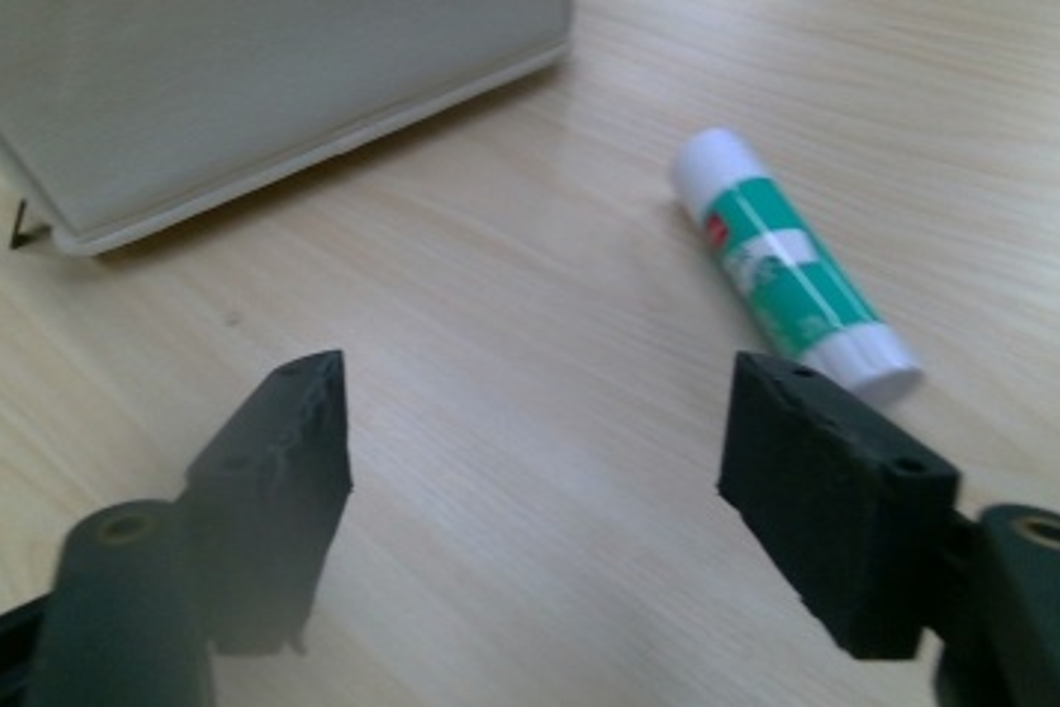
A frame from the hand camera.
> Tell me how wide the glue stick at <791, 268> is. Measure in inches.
Around 1.0 inches across.
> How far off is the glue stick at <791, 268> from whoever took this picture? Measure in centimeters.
17.1 centimeters.
